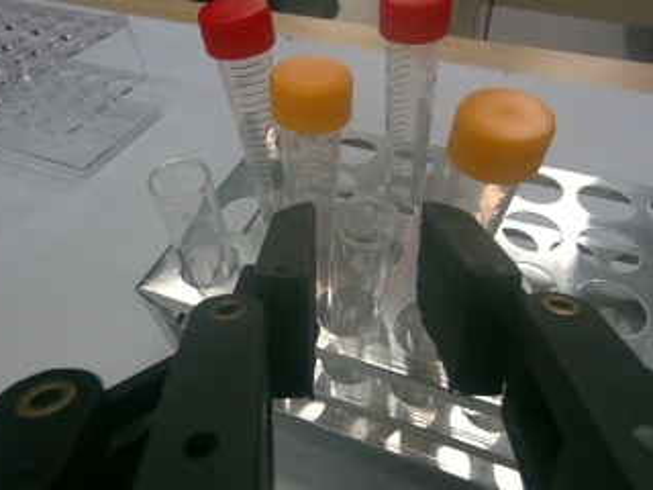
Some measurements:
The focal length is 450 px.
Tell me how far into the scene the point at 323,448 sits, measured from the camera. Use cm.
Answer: Somewhere near 17.2 centimetres.
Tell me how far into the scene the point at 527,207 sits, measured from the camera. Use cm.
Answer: Somewhere near 15.0 centimetres.
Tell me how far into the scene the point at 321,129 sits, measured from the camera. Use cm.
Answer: Somewhere near 10.9 centimetres.
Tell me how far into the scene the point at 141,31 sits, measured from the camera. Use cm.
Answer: Somewhere near 45.1 centimetres.
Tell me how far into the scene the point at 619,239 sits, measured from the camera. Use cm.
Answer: Somewhere near 13.9 centimetres.
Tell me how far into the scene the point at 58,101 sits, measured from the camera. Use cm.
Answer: Somewhere near 26.4 centimetres.
